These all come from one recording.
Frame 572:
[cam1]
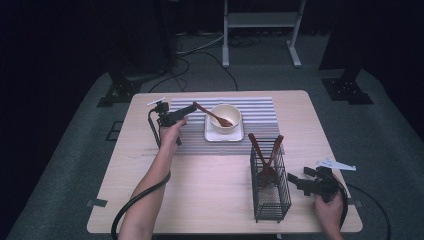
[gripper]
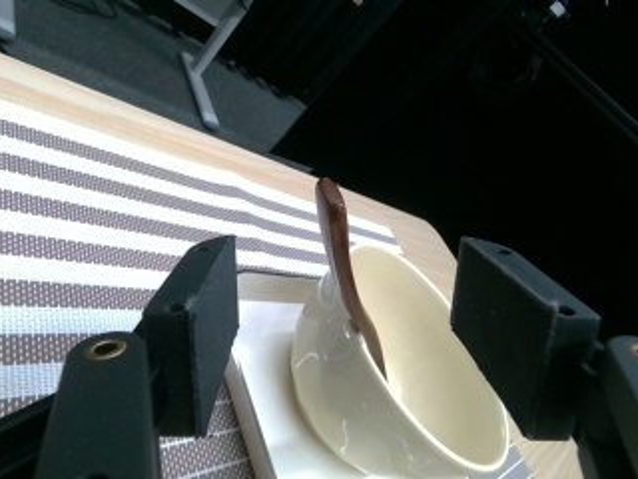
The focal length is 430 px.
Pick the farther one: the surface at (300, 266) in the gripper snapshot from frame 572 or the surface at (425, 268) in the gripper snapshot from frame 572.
the surface at (425, 268) in the gripper snapshot from frame 572
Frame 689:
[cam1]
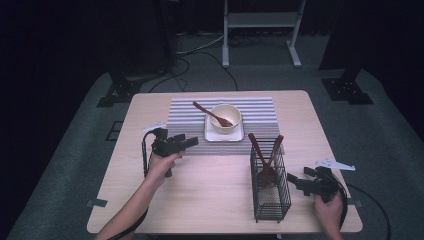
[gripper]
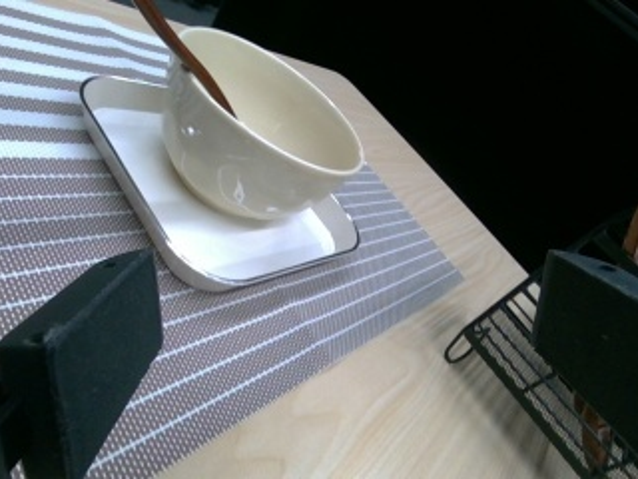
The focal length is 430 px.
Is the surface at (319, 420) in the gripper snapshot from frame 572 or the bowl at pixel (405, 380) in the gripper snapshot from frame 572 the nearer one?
the surface at (319, 420) in the gripper snapshot from frame 572
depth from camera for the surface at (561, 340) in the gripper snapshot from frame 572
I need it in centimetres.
7.1 cm
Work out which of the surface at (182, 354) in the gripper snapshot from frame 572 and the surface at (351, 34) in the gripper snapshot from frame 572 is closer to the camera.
the surface at (182, 354) in the gripper snapshot from frame 572
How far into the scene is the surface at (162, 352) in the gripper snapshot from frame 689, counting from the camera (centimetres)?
17.4 cm
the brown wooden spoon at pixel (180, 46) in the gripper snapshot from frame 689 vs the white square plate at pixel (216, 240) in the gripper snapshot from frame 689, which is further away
the white square plate
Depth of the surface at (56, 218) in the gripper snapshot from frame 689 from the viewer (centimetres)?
18.6 cm
